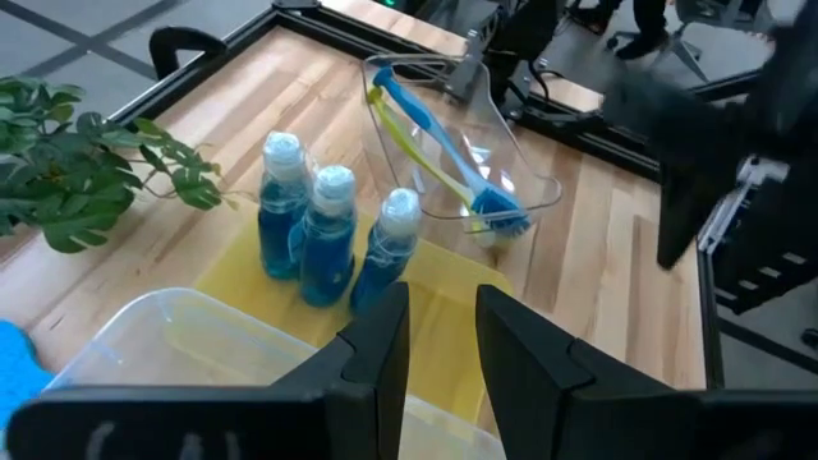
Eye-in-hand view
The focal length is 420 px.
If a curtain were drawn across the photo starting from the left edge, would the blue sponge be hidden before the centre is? yes
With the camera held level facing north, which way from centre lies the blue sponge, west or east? west
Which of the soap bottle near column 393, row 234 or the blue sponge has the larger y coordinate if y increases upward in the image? the soap bottle
